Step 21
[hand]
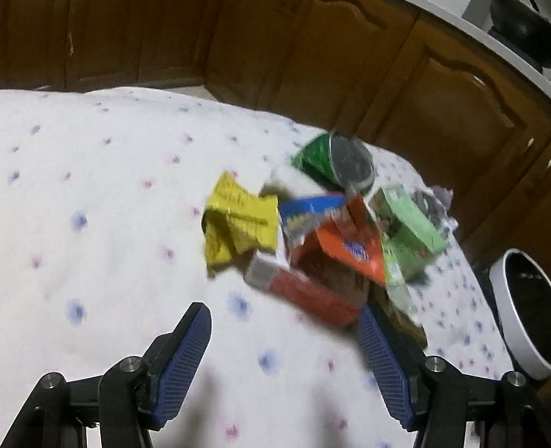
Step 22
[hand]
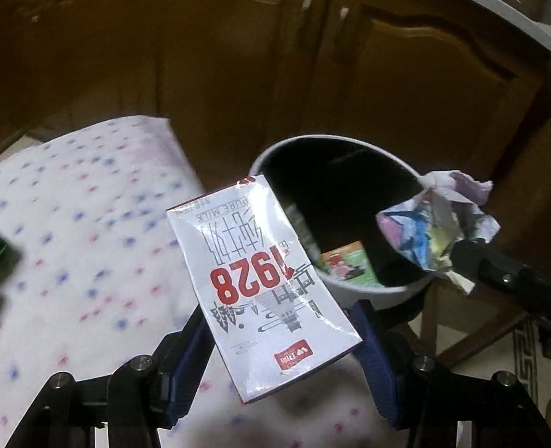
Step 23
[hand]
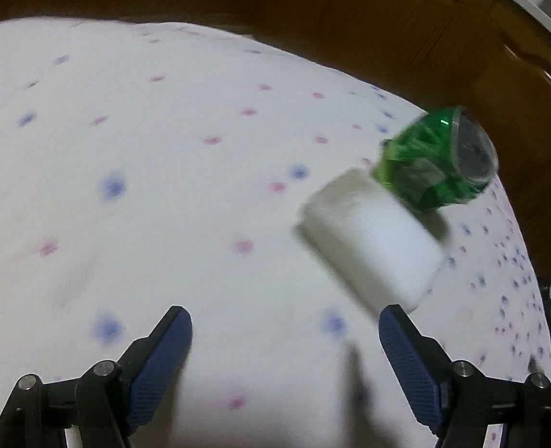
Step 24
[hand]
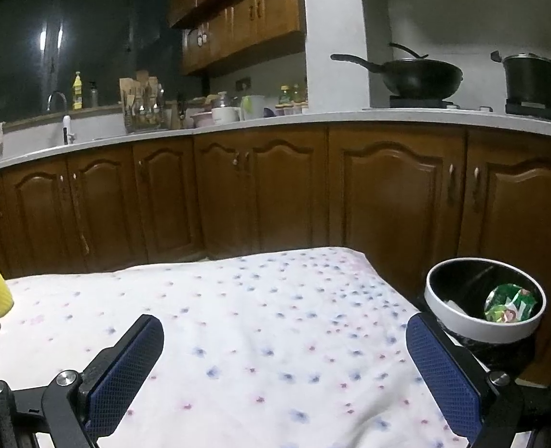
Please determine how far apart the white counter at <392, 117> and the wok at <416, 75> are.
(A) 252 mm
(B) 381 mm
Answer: (A) 252 mm
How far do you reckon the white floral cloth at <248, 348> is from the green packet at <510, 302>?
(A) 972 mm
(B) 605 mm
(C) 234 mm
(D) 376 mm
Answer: (D) 376 mm
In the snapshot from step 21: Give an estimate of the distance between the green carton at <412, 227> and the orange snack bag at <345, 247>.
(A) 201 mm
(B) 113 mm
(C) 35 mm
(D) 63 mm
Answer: (B) 113 mm
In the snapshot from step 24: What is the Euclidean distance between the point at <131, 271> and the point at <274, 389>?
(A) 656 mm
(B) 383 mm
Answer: (B) 383 mm
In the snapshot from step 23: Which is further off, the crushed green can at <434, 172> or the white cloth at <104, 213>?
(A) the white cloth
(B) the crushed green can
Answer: (B) the crushed green can
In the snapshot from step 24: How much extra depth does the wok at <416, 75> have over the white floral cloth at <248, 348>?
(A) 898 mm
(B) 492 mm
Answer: (B) 492 mm
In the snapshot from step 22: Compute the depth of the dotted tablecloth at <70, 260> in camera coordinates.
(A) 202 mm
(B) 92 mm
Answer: (A) 202 mm
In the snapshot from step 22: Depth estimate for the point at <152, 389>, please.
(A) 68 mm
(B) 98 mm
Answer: (A) 68 mm
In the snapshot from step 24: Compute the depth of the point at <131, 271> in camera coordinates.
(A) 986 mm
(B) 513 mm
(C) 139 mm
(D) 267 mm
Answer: (B) 513 mm
